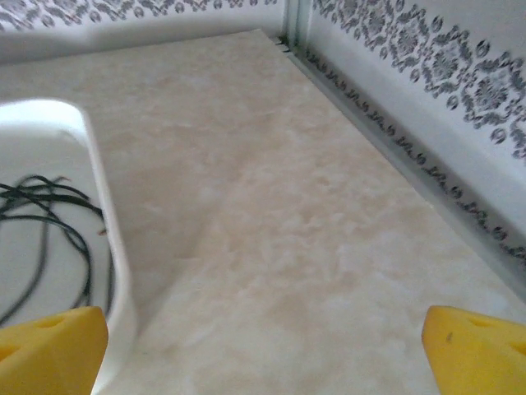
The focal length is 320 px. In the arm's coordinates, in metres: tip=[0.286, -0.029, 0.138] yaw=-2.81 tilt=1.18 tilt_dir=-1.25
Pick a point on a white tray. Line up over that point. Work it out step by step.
White tray: at (46, 135)
Spot straight below the gripper: below the picture
Offset right in the picture: about -0.181 m
Offset up in the picture: about 0.187 m
Picture right, in the arm's axes = (cos(yaw), sin(yaw)) = (cos(-2.81), sin(-2.81)) = (-0.946, -0.326)
Picture up, in the arm's axes = (-sin(yaw), cos(yaw)) = (0.326, -0.946)
Move = offset right * picture right + offset up * picture up = -0.181 * (-0.946, -0.326) + 0.187 * (0.326, -0.946) = (0.232, -0.118) m
Goal = tip + move = (0.286, -0.029) + (0.232, -0.118) = (0.518, -0.147) m
Length of the move = sqrt(0.232^2 + (-0.118)^2) = 0.260 m
Lined up to begin with (within 0.02 m)? 0.260 >= 0.02, so no
